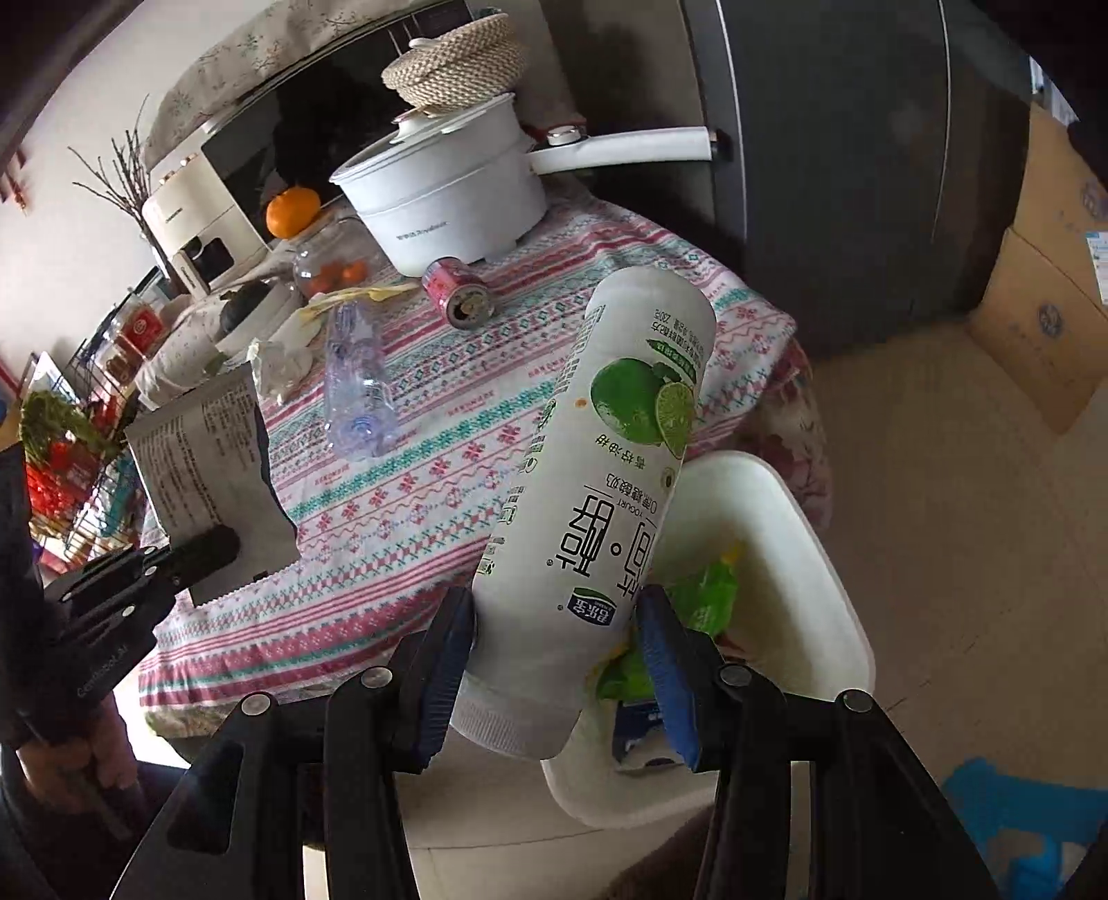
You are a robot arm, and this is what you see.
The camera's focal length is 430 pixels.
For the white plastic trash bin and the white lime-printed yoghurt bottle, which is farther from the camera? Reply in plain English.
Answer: In this photo, of the white plastic trash bin and the white lime-printed yoghurt bottle, the more distant one is the white plastic trash bin.
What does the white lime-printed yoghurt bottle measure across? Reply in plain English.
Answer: The real width of the white lime-printed yoghurt bottle is roughly 43 mm.
